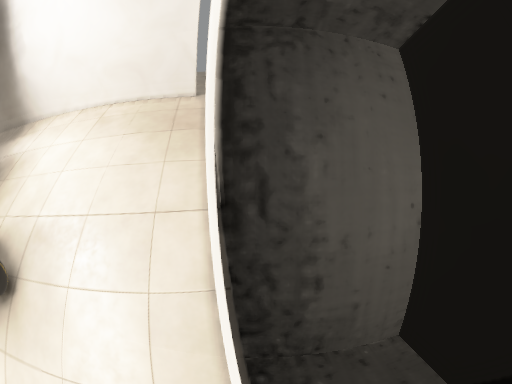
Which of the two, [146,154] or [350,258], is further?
[146,154]

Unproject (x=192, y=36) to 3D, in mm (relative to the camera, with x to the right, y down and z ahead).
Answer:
(-476, -1165, 1234)

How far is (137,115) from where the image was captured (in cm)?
129.4

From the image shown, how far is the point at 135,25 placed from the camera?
40.88 inches

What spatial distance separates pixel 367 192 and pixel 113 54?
1.910m

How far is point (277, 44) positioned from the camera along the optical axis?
5.09 inches

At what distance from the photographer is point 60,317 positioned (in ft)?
1.250

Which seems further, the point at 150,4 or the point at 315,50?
the point at 150,4

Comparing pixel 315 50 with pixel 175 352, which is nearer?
pixel 315 50

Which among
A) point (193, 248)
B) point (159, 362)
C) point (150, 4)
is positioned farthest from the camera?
point (150, 4)

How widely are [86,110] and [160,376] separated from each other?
198.8cm

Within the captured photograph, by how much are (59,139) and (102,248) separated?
1122 mm

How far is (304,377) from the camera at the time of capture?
4.18 inches

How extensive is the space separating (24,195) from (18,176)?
0.285m

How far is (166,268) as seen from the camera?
1.978 feet

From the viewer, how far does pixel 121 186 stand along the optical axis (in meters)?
0.813

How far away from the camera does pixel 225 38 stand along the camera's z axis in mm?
493

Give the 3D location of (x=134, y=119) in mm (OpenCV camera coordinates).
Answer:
(-849, -507, 1249)

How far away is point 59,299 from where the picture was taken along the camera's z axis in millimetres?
420

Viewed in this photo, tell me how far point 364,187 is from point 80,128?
1766 millimetres

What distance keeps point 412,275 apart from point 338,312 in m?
0.047

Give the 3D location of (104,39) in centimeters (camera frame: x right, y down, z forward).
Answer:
(-116.6, -117.4, 102.2)

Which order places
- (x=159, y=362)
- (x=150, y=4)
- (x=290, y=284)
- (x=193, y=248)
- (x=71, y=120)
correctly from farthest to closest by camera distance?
(x=71, y=120) → (x=150, y=4) → (x=193, y=248) → (x=159, y=362) → (x=290, y=284)
